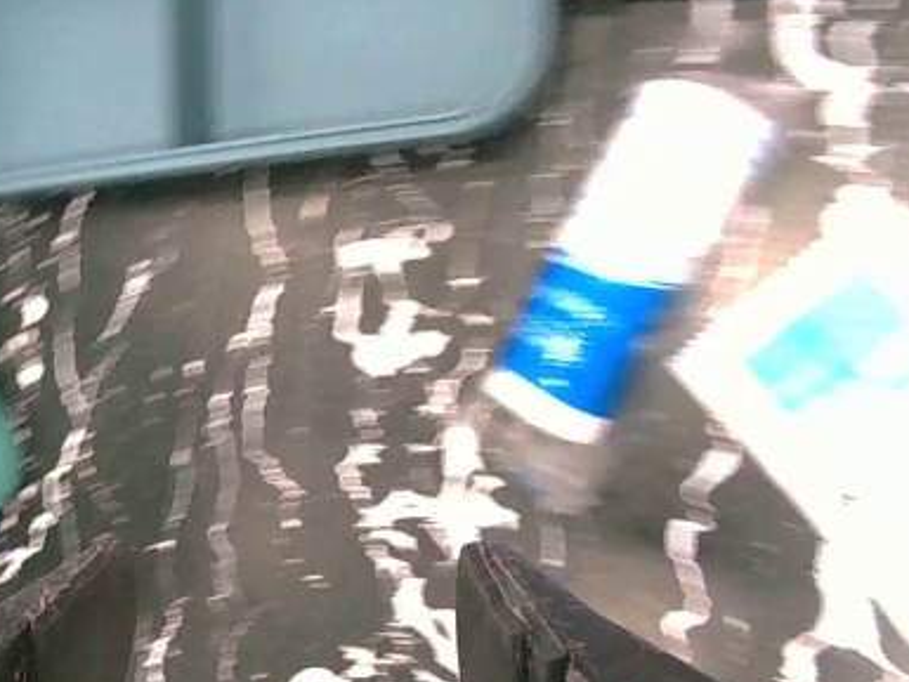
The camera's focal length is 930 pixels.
<question>Measured only along the gripper's pointing direction, how far away from the fingertips is the small white bottle seen at <659, 197>? No need to be exact. Say it as you would aloud.</question>
<answer>nine centimetres</answer>
<question>Would you need to slide right to line up with the small white bottle seen at <659, 197>?</question>
<answer>yes</answer>
